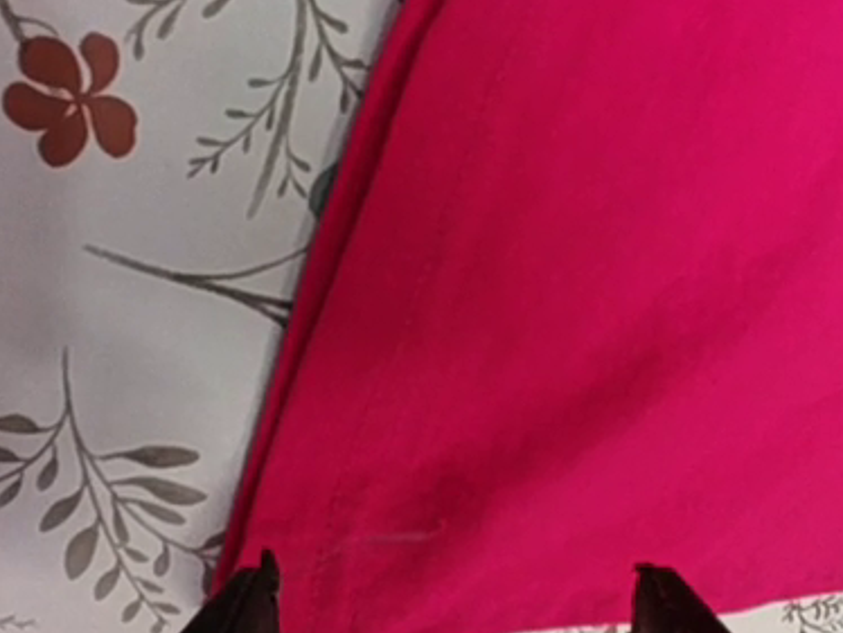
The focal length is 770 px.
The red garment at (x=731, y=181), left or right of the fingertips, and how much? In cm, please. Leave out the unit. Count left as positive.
-5.5
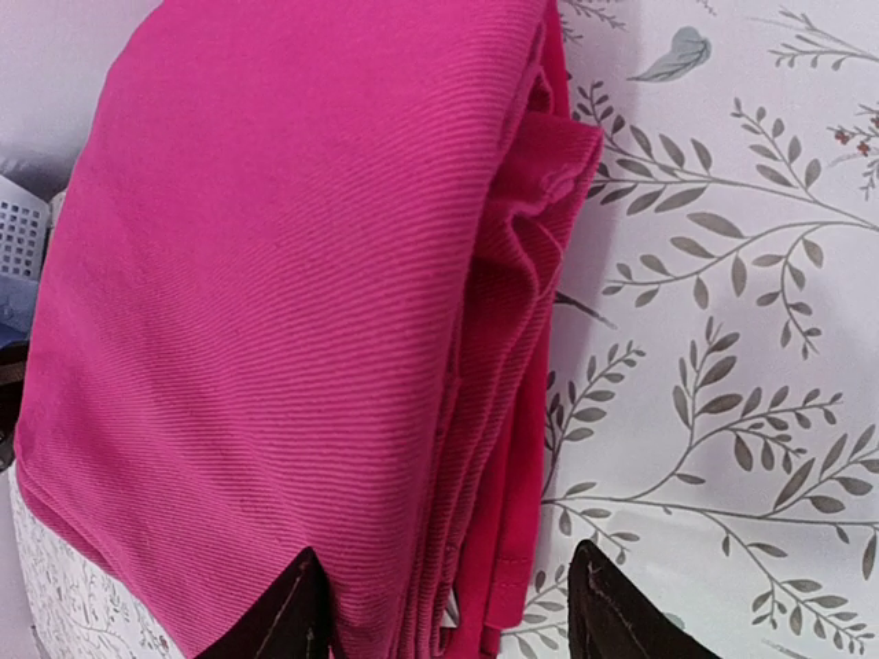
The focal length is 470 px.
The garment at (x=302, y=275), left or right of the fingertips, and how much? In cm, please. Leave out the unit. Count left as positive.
2.9
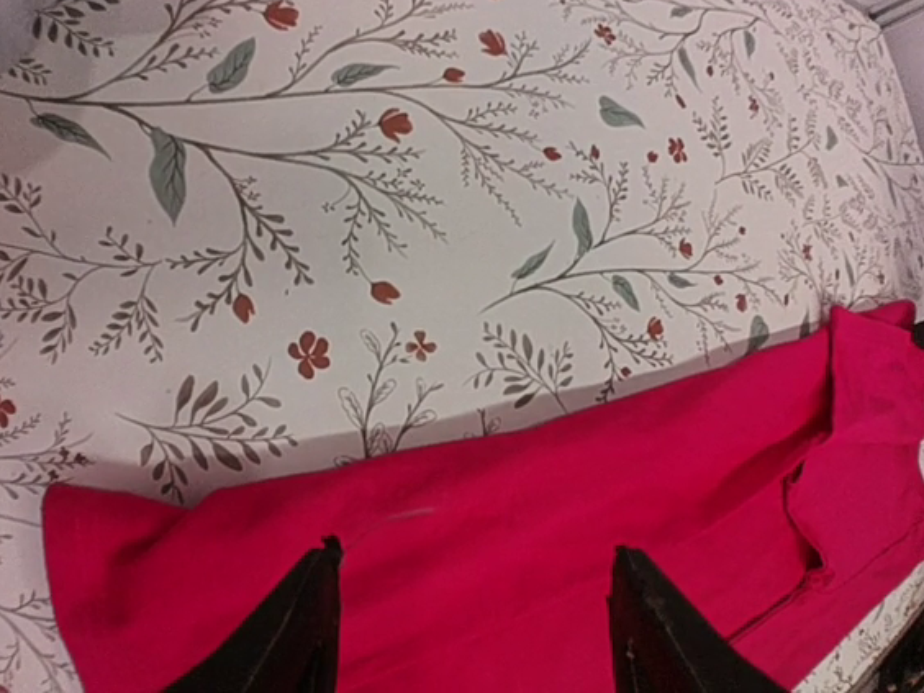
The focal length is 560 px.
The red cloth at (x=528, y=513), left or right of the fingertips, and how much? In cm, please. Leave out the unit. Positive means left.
-2.2
